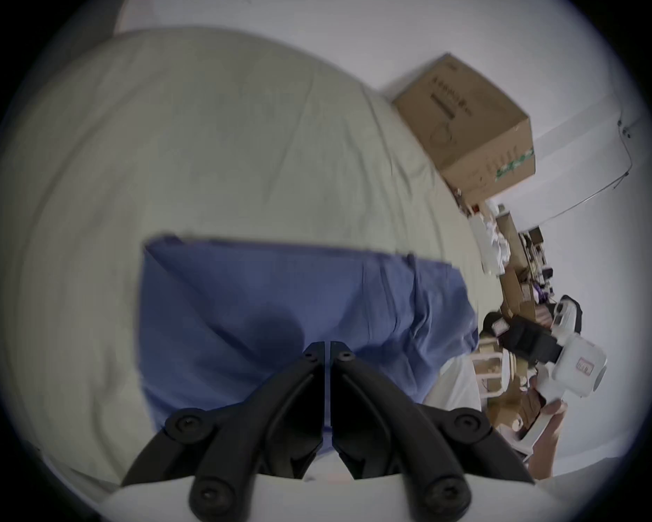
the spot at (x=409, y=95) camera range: 78 centimeters
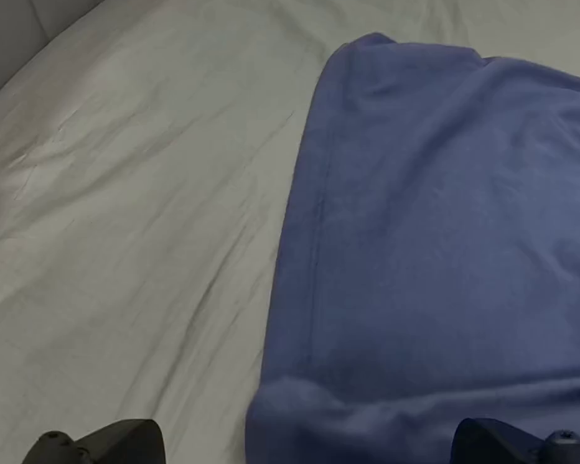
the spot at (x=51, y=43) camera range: 42 centimeters
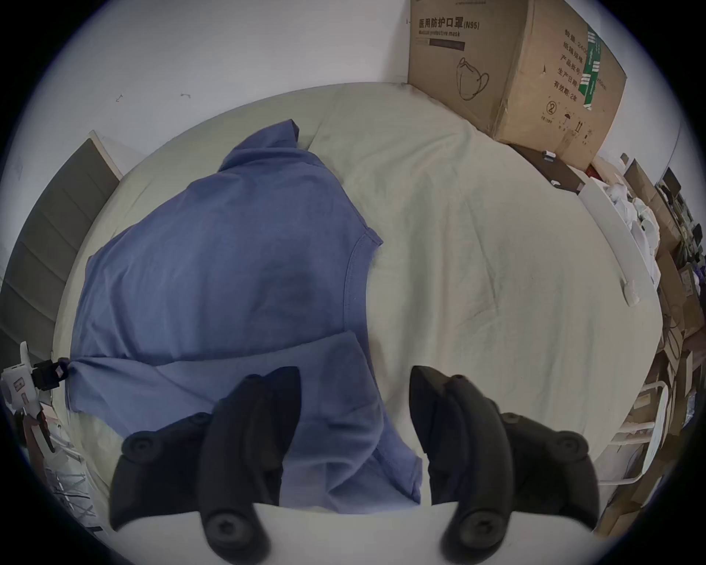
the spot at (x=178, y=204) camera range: 22 centimeters
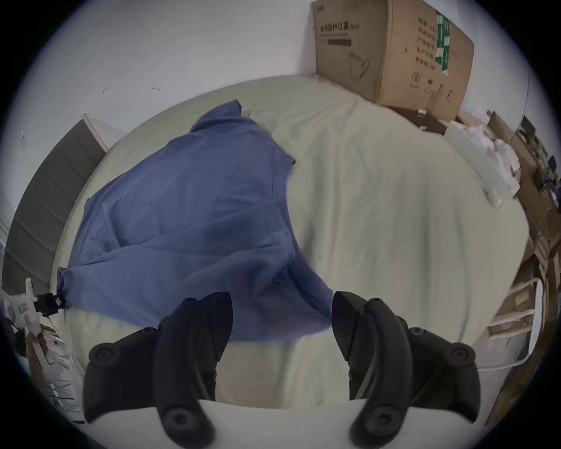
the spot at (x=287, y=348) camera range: 12 centimeters
